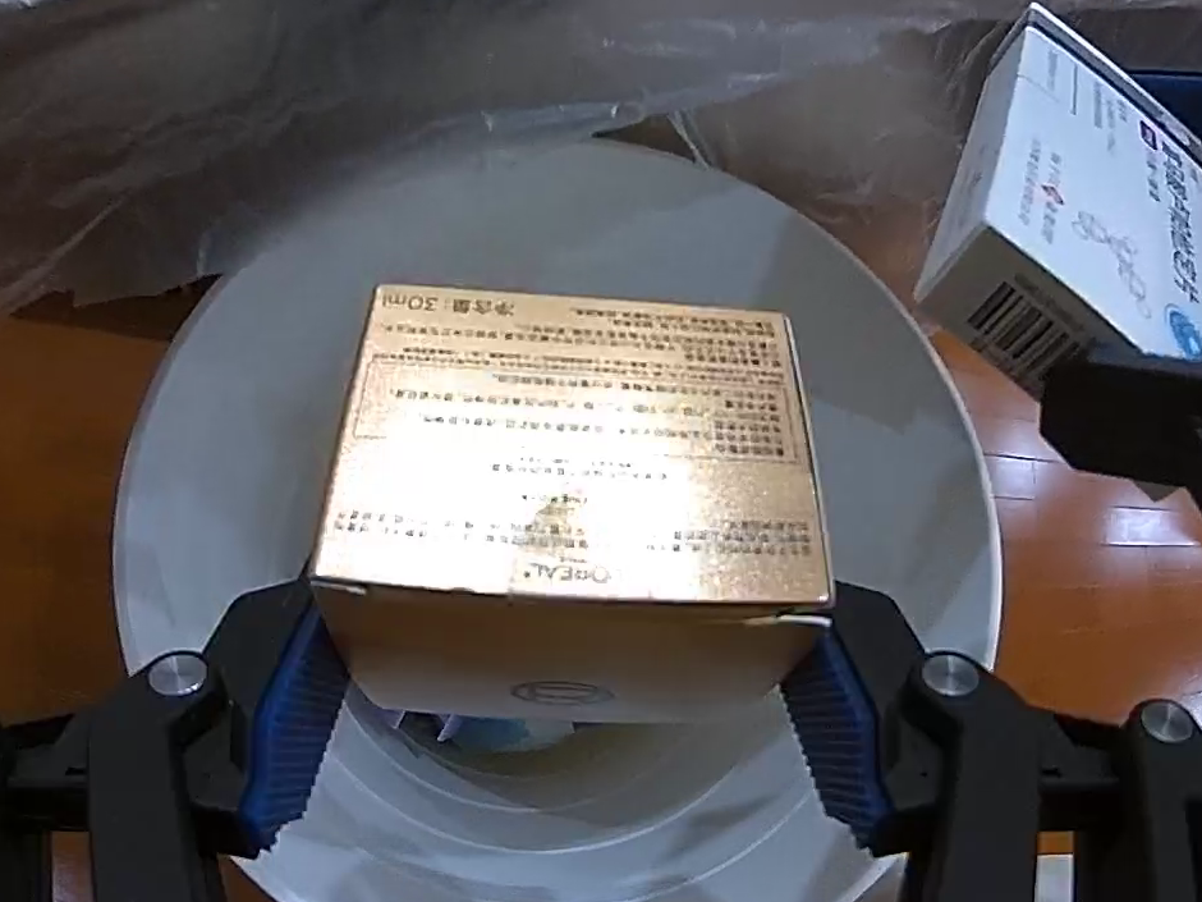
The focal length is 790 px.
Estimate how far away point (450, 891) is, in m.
0.20
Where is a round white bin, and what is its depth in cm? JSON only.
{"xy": [627, 861], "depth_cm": 23.7}
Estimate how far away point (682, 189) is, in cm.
27.2
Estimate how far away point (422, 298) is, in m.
0.10
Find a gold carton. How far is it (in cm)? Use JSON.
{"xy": [577, 508], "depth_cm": 8.2}
